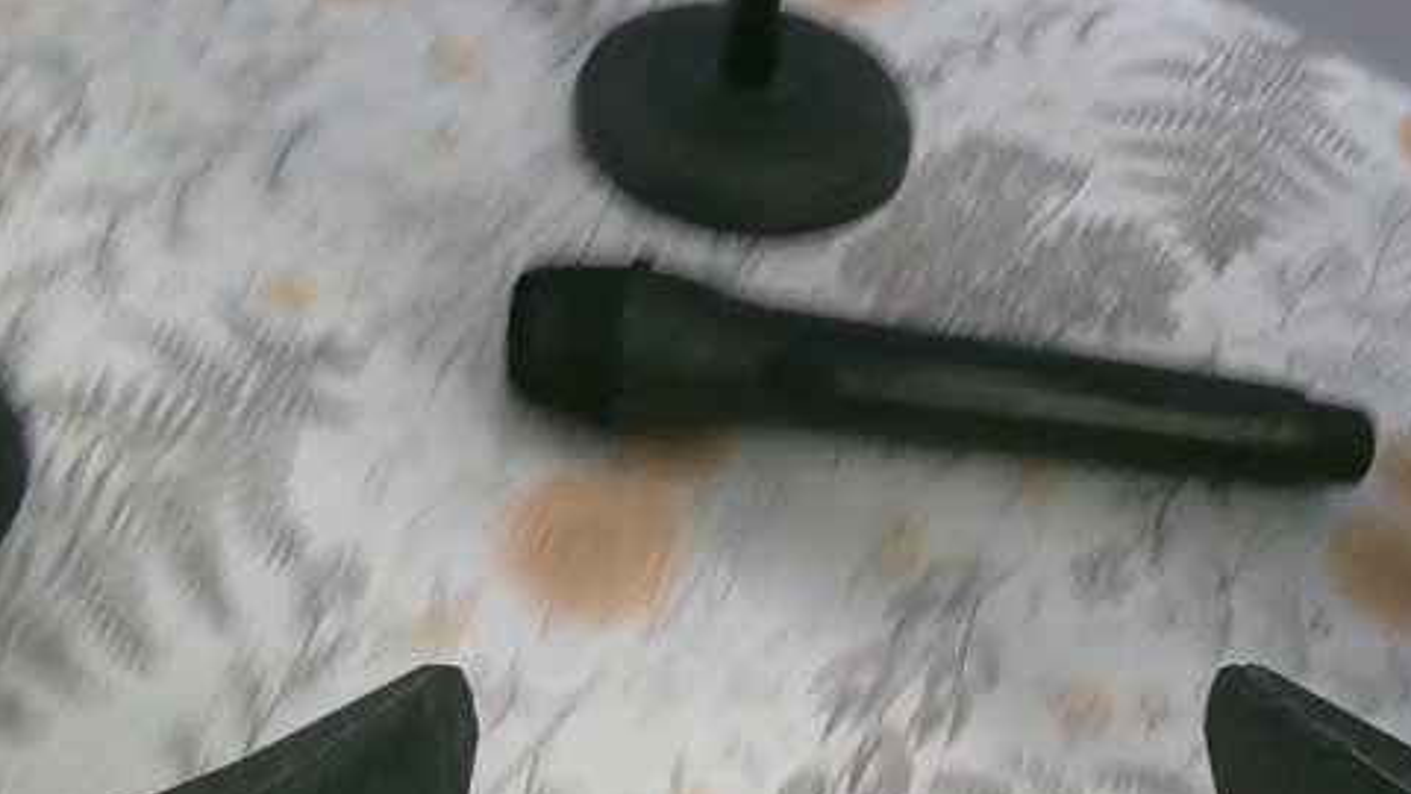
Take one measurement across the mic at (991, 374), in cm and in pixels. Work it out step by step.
Real size ≈ 21.5 cm
Edge pixels: (510, 335), (1316, 401)
Apparent size = √((1316 − 510)² + (401 − 335)²) = 809 px
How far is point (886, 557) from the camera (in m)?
0.330
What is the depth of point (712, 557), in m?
0.322
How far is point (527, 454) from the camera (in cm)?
33.3
